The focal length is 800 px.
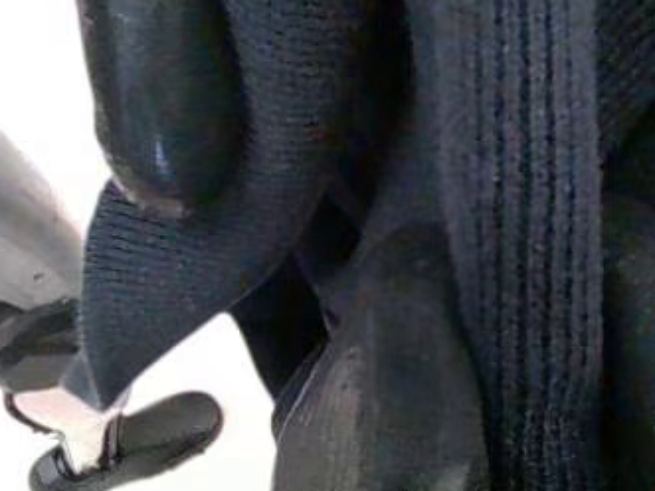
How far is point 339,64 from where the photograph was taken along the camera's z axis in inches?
3.77

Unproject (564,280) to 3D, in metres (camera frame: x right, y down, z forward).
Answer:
(0.019, 0.003, 0.063)

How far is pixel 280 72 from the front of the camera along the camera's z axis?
98mm

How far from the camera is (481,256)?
6.4cm

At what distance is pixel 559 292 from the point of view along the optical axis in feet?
0.21

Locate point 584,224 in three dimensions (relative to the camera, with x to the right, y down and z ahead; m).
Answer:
(0.021, -0.002, 0.062)

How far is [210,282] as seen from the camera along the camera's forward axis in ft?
0.41

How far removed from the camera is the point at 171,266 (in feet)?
0.40

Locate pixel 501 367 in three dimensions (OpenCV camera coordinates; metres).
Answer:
(0.014, 0.010, 0.064)

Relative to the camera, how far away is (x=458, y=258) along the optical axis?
0.07 metres

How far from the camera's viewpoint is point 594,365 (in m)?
0.06

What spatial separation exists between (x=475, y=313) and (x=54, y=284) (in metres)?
0.40

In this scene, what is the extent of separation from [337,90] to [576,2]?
0.04 metres

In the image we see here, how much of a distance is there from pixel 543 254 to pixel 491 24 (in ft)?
0.06

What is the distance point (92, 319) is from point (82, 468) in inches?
26.69

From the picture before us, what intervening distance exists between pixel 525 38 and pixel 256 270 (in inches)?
2.74

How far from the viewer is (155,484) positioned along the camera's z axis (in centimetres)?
76.3
